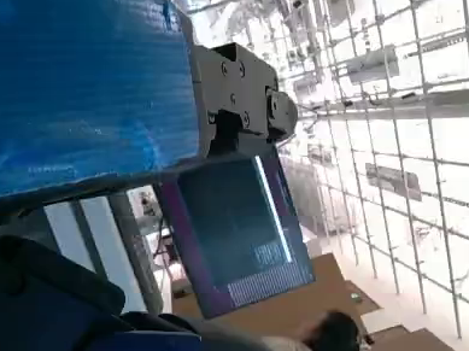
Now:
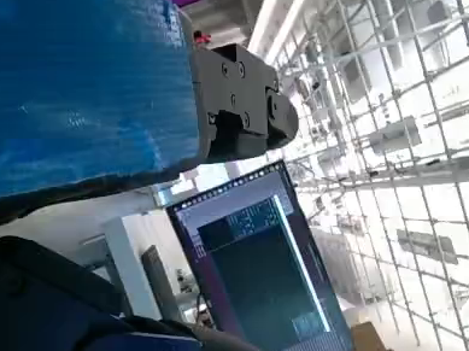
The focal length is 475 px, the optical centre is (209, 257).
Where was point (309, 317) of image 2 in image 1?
[272, 248]
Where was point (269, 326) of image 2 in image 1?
[232, 254]
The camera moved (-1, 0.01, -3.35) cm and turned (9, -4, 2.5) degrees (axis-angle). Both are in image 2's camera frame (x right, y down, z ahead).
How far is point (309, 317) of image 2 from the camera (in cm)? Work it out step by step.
In image 1: (272, 248)
Lens distortion: small
Corrected for the turn = (272, 248) rotated by (-9, 4, -2.5) degrees = (308, 320)
Shift in y = 320 - 317 = 3 px, too small to triangulate
Estimated depth ≈ 141.3 cm
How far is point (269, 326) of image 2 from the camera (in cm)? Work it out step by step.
In image 1: (232, 254)
Lens distortion: small
Corrected for the turn = (232, 254) rotated by (-9, 4, -2.5) degrees = (267, 328)
Shift in x = 267 - 269 = -2 px, too small to triangulate
Estimated depth ≈ 140.8 cm
